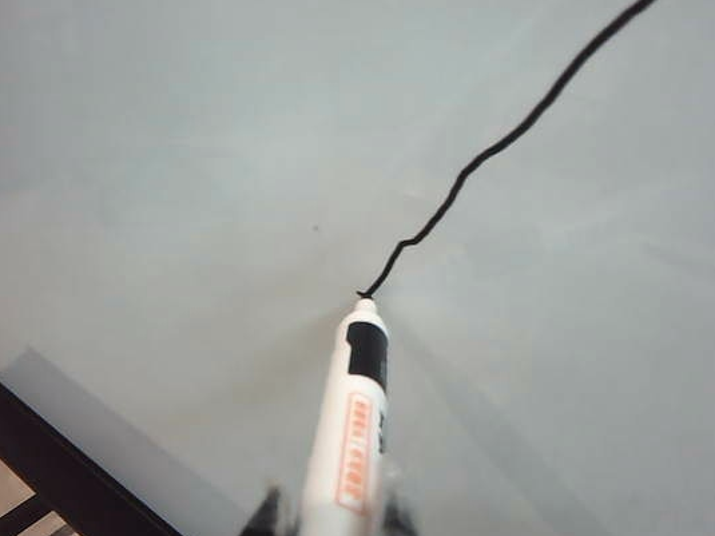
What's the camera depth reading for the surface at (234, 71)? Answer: 20.7 cm.
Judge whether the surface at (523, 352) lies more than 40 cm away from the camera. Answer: No.
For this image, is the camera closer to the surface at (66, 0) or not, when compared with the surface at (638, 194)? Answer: No.
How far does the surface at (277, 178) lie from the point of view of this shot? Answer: 21.2 cm.
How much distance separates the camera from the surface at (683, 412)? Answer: 14.9 cm.
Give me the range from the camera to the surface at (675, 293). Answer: 14.0 cm.
